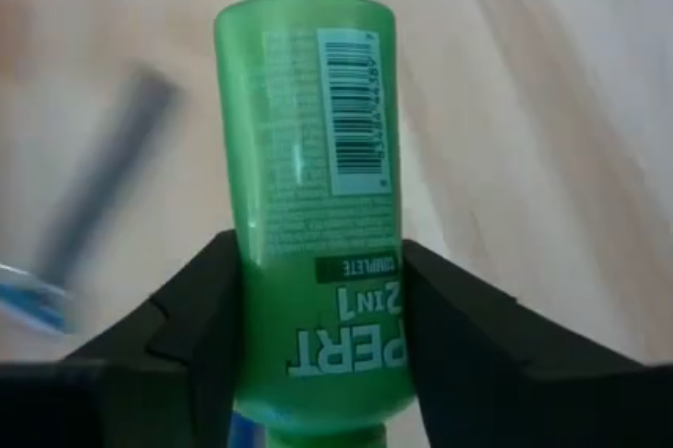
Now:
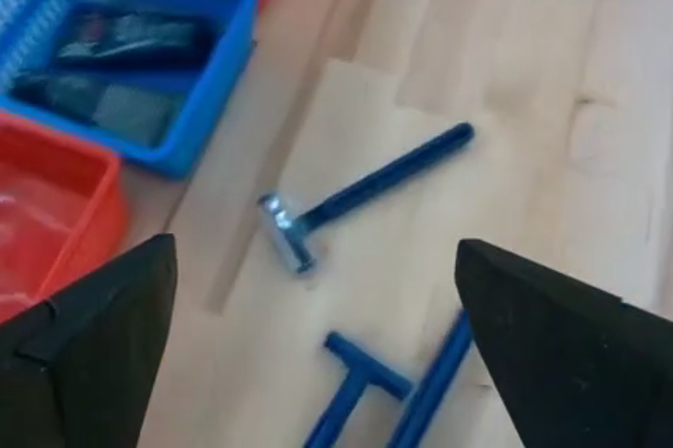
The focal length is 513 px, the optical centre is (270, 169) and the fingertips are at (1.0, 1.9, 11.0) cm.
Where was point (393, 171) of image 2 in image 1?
[129, 153]
